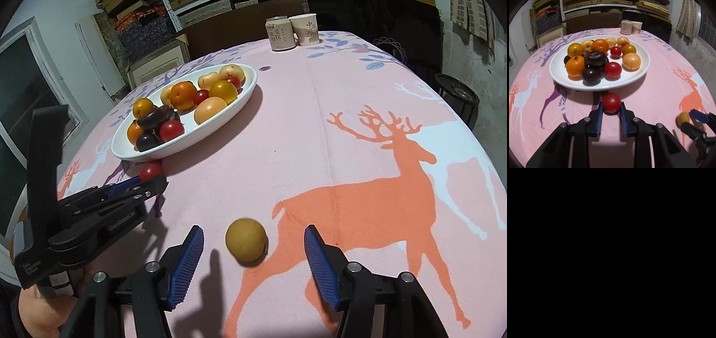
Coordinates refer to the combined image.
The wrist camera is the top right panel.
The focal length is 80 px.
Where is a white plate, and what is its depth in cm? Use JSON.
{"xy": [643, 72], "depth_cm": 12.5}
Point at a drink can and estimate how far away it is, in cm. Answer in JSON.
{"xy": [626, 27], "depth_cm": 34.8}
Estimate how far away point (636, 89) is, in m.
0.15
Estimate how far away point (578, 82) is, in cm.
14.5
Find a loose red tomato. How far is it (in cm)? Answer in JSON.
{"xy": [612, 102], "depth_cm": 10.8}
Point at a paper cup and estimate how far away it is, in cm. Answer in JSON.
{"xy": [637, 27], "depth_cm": 35.9}
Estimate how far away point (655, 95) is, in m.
0.14
